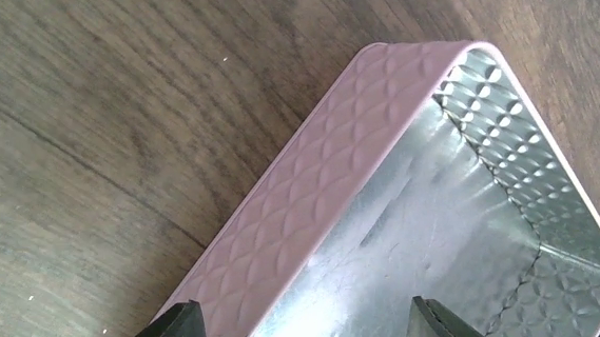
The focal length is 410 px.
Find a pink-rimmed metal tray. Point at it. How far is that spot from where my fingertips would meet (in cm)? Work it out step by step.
Where the fingertips would meet: pixel (307, 324), depth ≈ 9.5 cm
Pink-rimmed metal tray: pixel (425, 183), depth ≈ 18.9 cm
Forward = object depth − fingertip depth = 18.9 − 9.5 = 9.4 cm
Right of the fingertips ≈ 5.5 cm
Down from the fingertips ≈ -3.0 cm
Straight-line distance = √(forward² + right² + down²) = √(9.4² + 5.5² + (-3.0)²) = 11.3 cm
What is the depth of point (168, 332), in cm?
7.5
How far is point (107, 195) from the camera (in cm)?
12.9
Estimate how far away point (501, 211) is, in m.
0.220
